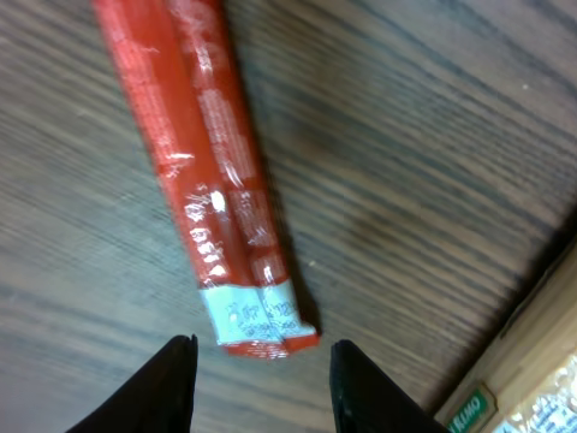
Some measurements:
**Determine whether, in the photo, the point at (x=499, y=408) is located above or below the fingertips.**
below

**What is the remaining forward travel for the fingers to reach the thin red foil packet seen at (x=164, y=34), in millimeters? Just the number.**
25

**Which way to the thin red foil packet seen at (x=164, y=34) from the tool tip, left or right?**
left

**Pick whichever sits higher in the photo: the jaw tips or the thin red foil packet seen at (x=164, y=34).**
the thin red foil packet seen at (x=164, y=34)

